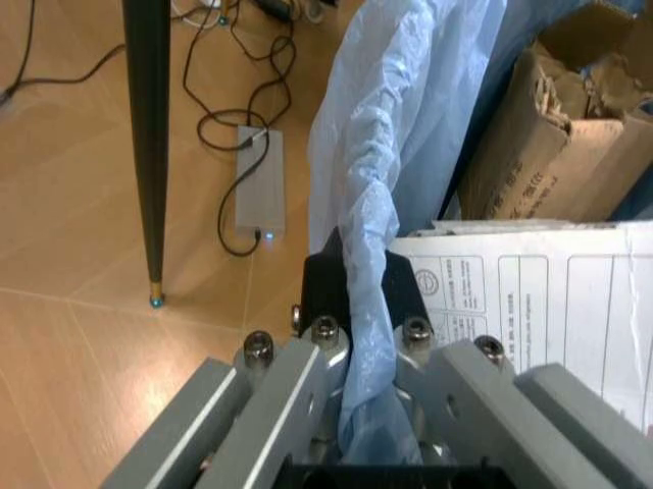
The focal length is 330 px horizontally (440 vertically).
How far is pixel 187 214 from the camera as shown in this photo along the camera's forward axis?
87.6cm

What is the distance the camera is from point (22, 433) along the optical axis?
2.112 ft

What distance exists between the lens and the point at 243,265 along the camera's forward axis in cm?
87.6

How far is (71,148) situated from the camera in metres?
0.846

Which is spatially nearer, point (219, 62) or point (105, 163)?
point (105, 163)

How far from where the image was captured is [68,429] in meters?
0.665

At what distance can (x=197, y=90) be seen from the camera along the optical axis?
3.318 feet

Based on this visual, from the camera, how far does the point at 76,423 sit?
67.1 cm

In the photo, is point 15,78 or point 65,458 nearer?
point 65,458

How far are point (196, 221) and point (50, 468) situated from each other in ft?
1.589

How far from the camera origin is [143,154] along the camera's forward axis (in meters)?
0.460

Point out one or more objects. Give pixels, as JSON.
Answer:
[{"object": "white printed sheet", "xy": [531, 294]}]

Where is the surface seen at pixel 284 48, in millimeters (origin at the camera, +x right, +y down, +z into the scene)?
(-150, -535, 1169)

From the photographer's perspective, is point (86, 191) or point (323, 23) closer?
point (86, 191)

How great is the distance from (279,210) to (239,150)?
181mm

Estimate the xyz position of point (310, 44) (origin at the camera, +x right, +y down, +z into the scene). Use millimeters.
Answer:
(-58, -566, 1214)

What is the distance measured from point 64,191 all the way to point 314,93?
0.755 meters

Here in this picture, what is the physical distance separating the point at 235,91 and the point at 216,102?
0.069 meters
